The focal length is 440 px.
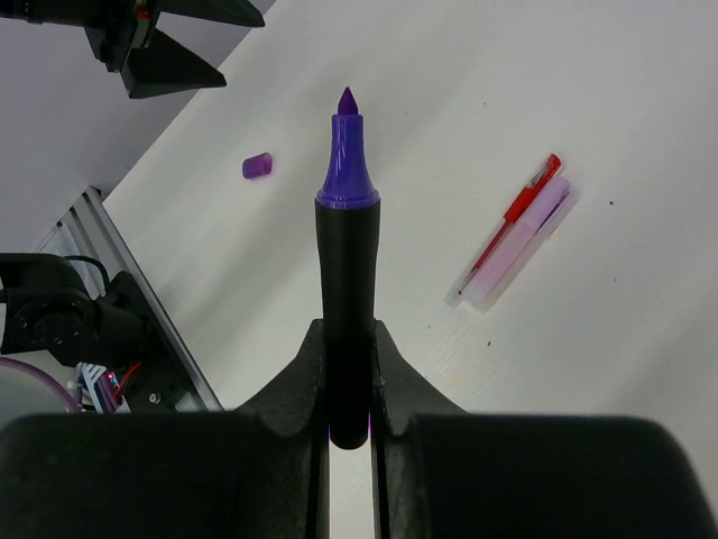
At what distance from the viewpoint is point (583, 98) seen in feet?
1.18

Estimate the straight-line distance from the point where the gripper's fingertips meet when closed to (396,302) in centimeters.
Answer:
22.3

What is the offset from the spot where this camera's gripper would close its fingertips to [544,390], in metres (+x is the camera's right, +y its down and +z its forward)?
(0.130, 0.061, 0.148)

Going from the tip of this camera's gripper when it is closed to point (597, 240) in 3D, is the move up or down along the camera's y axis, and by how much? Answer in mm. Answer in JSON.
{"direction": "up", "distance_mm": 42}

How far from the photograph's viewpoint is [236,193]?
0.51 m

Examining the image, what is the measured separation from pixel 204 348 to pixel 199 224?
6.15 inches

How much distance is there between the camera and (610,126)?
341mm

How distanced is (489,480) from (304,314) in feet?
1.25

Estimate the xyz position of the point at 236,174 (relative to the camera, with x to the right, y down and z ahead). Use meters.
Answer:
(-0.143, -0.114, 0.520)

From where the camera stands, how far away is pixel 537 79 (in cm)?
38.5

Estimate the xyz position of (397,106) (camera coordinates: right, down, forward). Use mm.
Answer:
(42, -167, 446)

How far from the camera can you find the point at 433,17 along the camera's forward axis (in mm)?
468

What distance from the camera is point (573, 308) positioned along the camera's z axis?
30.7 cm

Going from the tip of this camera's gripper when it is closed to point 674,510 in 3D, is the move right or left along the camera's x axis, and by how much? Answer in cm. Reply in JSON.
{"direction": "right", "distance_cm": 2.4}

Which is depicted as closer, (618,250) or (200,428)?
(200,428)

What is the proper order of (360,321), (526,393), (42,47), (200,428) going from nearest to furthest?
(200,428), (360,321), (526,393), (42,47)

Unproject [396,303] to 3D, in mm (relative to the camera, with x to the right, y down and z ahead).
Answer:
(33, 28, 369)

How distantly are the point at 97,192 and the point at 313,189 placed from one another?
0.40m

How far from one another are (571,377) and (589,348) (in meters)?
0.02

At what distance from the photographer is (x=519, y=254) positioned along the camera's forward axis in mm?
332

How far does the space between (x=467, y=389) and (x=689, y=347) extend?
14.1cm

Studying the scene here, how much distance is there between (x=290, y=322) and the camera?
410 millimetres

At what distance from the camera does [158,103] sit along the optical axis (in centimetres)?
66.3

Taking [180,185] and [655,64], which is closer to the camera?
[655,64]

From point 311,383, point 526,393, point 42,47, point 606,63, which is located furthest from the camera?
point 42,47

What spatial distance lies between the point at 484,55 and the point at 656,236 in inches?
9.27
